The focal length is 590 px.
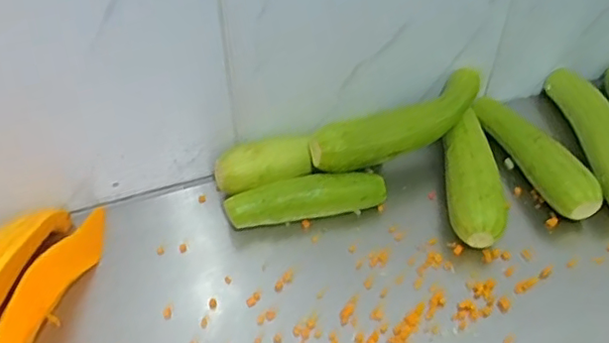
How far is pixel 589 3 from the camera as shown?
94.3 cm

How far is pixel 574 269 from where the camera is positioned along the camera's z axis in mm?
751

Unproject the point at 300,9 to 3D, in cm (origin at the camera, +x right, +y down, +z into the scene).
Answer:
(-0.5, -19.8, 72.2)

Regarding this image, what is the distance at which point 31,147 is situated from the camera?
71.4 centimetres

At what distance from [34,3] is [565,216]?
694 millimetres

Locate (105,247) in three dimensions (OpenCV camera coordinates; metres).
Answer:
(-0.257, 0.098, 0.765)

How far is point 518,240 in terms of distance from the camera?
0.808 m

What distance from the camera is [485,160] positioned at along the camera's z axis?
795 millimetres

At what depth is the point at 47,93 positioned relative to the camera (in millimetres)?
674

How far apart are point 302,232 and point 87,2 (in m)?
0.382

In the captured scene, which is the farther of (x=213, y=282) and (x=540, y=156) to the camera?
(x=540, y=156)

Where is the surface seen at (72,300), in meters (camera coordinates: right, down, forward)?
(-0.277, 0.155, 0.707)

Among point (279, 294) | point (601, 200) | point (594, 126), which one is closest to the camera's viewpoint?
point (279, 294)

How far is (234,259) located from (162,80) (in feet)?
0.789

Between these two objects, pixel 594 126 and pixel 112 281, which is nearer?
pixel 112 281

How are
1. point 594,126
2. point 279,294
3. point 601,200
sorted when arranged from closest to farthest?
point 279,294
point 601,200
point 594,126

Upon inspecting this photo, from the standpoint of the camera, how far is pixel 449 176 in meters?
0.810

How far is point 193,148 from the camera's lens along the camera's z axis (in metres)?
0.813

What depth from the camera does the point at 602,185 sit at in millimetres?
821

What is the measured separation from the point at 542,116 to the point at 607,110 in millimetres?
136

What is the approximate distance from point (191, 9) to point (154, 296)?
13.48 inches

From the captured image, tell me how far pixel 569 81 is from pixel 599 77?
15.9 centimetres

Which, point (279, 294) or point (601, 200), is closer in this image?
point (279, 294)
